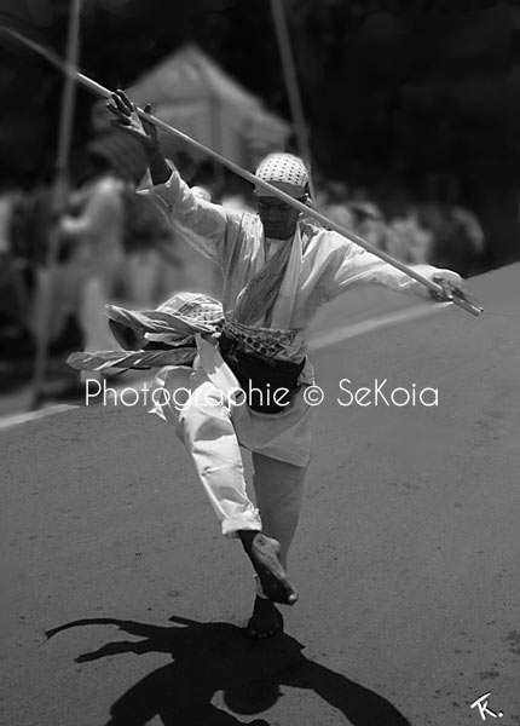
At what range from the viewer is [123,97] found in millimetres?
2414

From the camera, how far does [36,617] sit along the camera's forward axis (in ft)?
9.83

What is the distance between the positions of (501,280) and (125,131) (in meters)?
8.57

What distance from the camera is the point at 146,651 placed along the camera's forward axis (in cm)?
282

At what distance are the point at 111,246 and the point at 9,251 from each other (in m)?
0.69

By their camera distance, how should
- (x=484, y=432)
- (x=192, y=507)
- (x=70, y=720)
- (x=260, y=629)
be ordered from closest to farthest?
(x=70, y=720) → (x=260, y=629) → (x=192, y=507) → (x=484, y=432)

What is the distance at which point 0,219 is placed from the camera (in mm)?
5750

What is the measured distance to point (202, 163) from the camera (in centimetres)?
664

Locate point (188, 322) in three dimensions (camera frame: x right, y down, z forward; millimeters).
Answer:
(-237, -133, 2865)

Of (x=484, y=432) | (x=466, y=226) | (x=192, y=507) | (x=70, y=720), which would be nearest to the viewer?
(x=70, y=720)

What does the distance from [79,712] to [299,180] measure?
1697mm

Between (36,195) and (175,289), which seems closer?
(36,195)

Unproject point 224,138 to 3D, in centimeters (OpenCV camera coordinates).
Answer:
(-35, -218, 846)

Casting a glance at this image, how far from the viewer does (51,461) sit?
4449 millimetres

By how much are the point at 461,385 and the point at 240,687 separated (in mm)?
3647

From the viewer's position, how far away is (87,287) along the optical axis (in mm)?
6172

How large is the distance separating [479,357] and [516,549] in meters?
3.18

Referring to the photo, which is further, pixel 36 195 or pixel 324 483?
pixel 36 195

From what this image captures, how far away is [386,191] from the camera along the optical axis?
9922mm

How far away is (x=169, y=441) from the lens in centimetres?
477

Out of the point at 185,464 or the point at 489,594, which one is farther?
the point at 185,464

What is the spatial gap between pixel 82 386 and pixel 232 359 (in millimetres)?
3519

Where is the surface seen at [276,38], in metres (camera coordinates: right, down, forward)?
(0.16, -3.25, 8.70)
